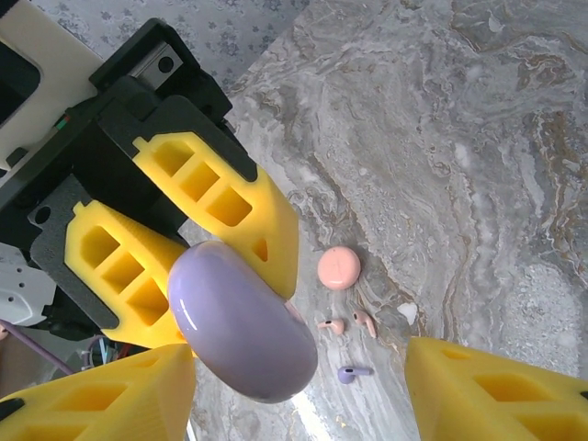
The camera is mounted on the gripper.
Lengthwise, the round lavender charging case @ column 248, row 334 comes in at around 4.7 centimetres.
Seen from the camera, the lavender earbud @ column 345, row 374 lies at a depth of 35.3 centimetres.
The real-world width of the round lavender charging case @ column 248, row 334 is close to 2.4 centimetres.
